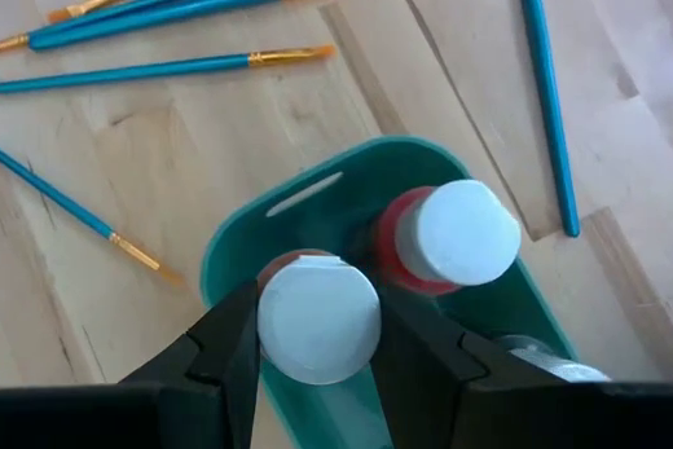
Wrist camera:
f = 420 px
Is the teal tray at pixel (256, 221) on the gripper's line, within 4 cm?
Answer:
yes
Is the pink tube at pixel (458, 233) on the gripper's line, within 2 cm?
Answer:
no
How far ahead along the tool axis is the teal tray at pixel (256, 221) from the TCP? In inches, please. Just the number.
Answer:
2.2
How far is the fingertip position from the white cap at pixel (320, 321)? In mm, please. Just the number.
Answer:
18
